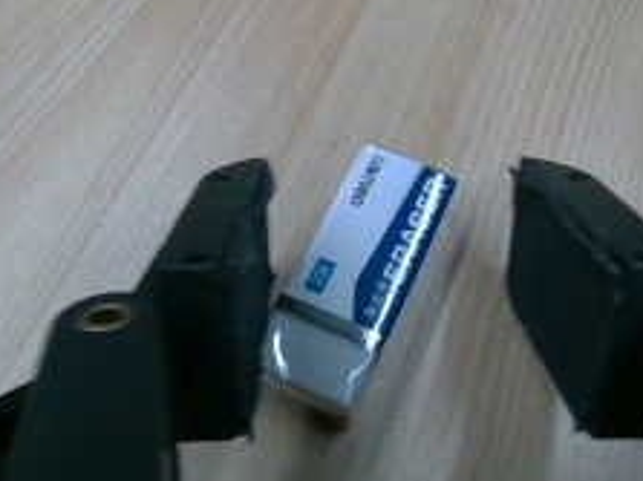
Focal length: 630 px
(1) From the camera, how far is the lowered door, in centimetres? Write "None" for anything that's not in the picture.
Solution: None
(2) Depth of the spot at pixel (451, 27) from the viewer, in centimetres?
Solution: 13.5
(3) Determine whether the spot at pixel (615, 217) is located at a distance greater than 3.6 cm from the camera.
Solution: yes
